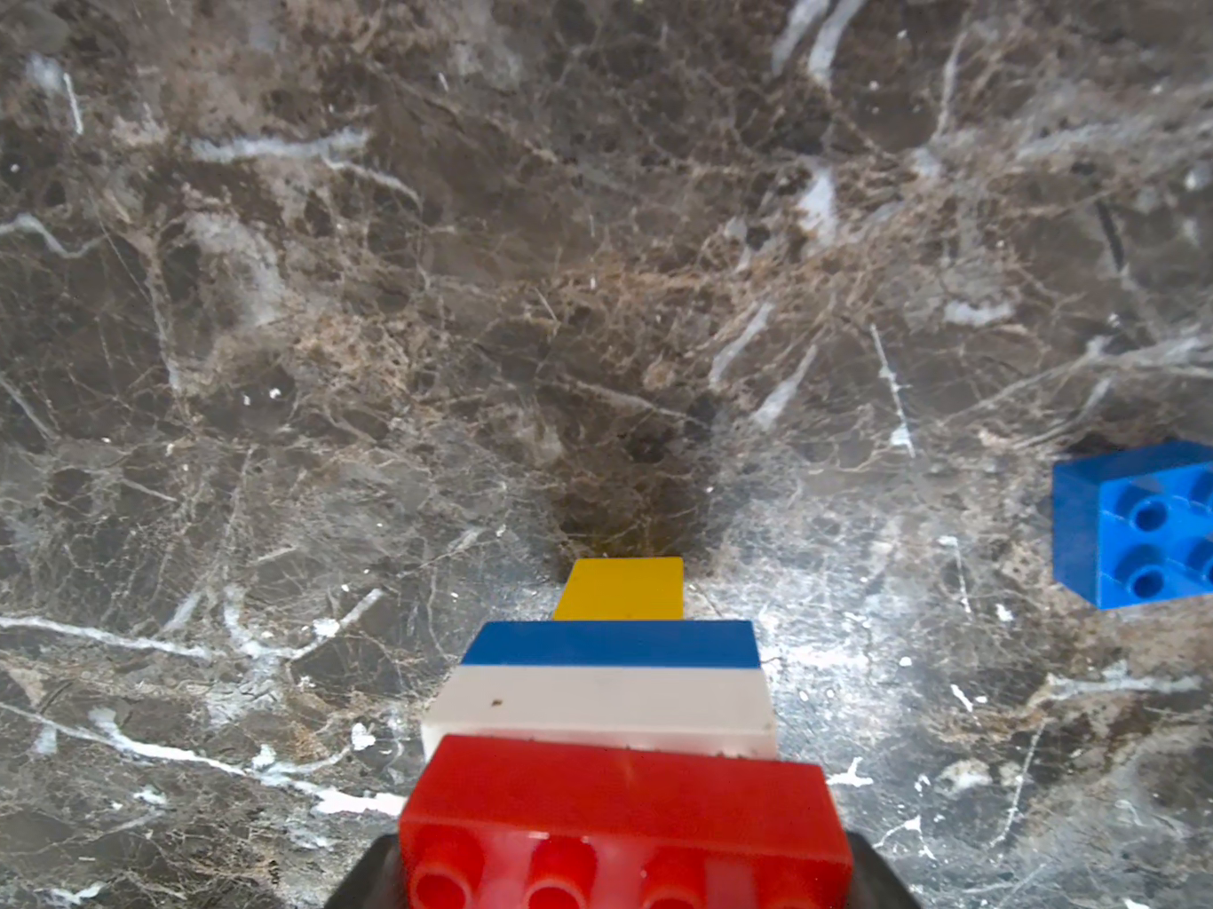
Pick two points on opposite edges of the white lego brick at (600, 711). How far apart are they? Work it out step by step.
Physical size ≈ 6.2 cm
Endpoints: (427, 711), (773, 712)
Size in the image = √((773 - 427)² + (712 - 711)²) = 346 px
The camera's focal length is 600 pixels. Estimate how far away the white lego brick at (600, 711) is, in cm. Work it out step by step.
Distance from the camera = focal length × physical size / size in the image = 600 × 6.2 / 346 = 10.8 cm
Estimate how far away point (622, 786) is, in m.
0.091
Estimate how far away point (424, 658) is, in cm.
19.4
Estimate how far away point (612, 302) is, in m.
0.156
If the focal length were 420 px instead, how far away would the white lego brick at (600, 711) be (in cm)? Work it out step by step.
Distance from the camera = focal length × physical size / size in the image = 420 × 6.2 / 346 = 7.5 cm
